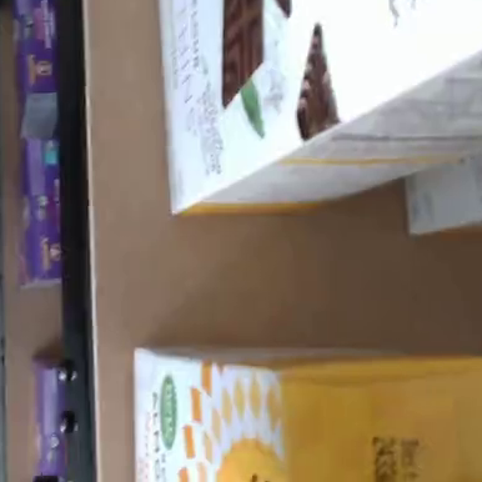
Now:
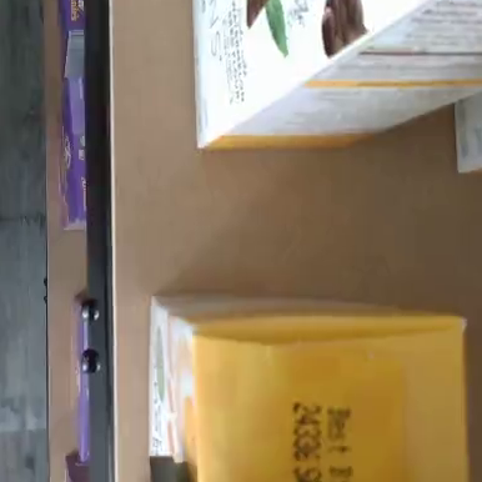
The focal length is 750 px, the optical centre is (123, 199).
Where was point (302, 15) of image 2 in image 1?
[277, 102]
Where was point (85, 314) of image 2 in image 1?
[62, 375]
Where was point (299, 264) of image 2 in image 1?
[269, 322]
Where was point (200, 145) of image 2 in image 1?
[174, 211]
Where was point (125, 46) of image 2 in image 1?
[102, 120]
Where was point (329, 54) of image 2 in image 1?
[304, 138]
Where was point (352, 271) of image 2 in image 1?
[318, 328]
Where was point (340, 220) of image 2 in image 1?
[305, 280]
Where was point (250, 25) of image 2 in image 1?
[225, 106]
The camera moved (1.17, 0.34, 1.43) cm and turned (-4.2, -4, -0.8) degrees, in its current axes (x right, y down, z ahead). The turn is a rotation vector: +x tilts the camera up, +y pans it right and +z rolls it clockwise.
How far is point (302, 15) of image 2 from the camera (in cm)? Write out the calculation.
In image 1: (277, 102)
Lens distortion: small
With the camera's turn undone = (277, 102) rotated by (4.2, 4, 0.8) degrees = (337, 46)
Shift in x = 337 - 302 = 35 px
Pixels from centre = 337 - 123 = 214 px
Depth = (focal length * move right - pixels from centre * move ahead) / shift = (750 * 1.17 - 214 * 1.43) / 35 = (877.5 - 306.02) / 35 = 571.48 / 35 = 16.3 cm
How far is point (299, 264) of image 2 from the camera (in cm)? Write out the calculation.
In image 1: (269, 322)
Lens distortion: small
With the camera's turn undone = (269, 322) rotated by (4.2, 4, 0.8) degrees = (321, 270)
Shift in x = 321 - 299 = 22 px
Pixels from centre = 321 - 123 = 198 px
Depth = (focal length * move right - pixels from centre * move ahead) / shift = (750 * 1.17 - 198 * 1.43) / 22 = (877.5 - 283.14) / 22 = 594.36 / 22 = 27.0 cm
